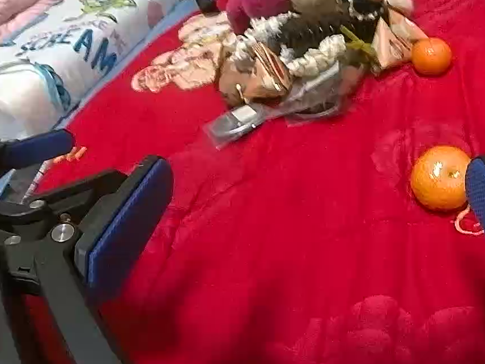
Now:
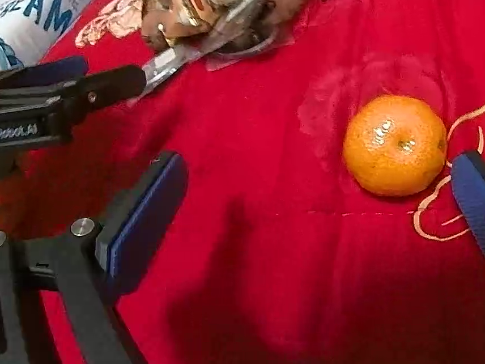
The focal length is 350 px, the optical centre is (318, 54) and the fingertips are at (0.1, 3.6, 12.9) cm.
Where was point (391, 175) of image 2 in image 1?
[445, 194]
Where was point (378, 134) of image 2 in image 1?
[436, 168]
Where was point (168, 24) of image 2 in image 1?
[249, 85]
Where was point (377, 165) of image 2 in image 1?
[436, 187]
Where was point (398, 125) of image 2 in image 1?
[448, 162]
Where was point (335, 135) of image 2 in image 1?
[400, 173]
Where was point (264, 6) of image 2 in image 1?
[335, 81]
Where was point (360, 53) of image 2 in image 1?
[410, 120]
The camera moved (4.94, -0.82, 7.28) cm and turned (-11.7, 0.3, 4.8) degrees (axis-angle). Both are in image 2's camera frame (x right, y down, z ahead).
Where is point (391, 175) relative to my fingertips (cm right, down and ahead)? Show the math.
Same point in image 1: (445, 194)
Lens distortion: too large to triangulate
Depth by eye ≈ 11.8 cm
Right of the camera ≈ 2.6 cm
Down from the camera ≈ 4.3 cm
Offset = (right, down, depth) − fingertips = (2.6, 4.3, 11.8) − (0.1, 3.6, 12.9) = (2.5, 0.7, -1.1) cm
Between the fingers? maybe
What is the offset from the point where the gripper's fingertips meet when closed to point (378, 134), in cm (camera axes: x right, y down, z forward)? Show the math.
Same point in image 1: (436, 168)
Lens distortion: too large to triangulate
Depth by eye ≈ 12.5 cm
Right of the camera = (x − centre x) × depth / focal length = (378 − 318) × 12.5 / 350 = 2.1 cm
Down from the camera = (y − centre y) × depth / focal length = (134 − 54) × 12.5 / 350 = 2.9 cm
Offset = (right, down, depth) − fingertips = (2.1, 2.9, 12.5) − (0.1, 3.6, 12.9) = (2.0, -0.7, -0.4) cm
Between the fingers? maybe
